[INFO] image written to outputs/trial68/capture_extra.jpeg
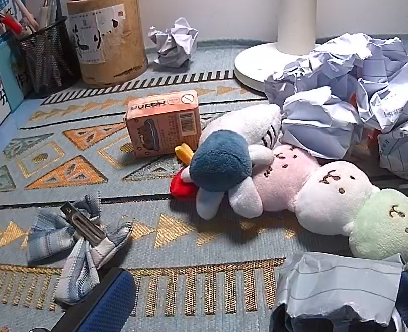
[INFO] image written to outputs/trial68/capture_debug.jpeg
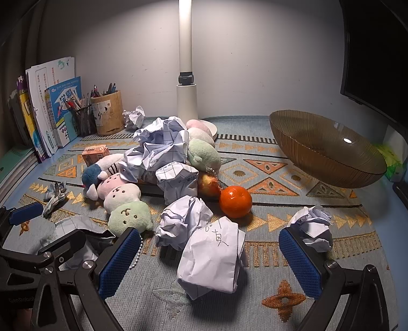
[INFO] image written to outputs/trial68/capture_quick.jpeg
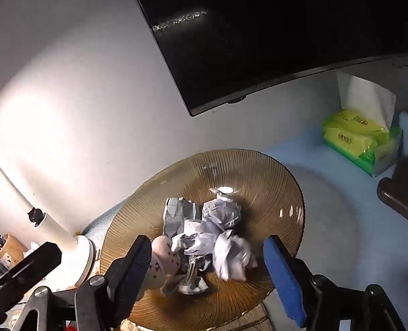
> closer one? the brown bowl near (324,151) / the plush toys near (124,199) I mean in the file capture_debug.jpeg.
plush toys
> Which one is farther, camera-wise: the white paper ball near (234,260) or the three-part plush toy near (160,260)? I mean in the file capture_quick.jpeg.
three-part plush toy
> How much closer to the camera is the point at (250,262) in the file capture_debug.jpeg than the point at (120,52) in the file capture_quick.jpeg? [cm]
14.4
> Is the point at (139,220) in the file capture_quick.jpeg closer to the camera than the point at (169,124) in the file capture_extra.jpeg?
no
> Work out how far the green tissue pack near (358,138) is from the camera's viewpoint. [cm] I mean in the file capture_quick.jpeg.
26.3
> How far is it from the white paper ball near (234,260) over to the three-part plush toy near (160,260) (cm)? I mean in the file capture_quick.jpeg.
9.3
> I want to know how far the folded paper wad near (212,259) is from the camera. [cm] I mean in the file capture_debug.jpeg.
9.8
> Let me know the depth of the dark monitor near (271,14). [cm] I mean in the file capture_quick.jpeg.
19.5
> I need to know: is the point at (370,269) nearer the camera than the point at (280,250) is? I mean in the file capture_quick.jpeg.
no
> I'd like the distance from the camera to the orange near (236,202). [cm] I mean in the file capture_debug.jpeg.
17.4
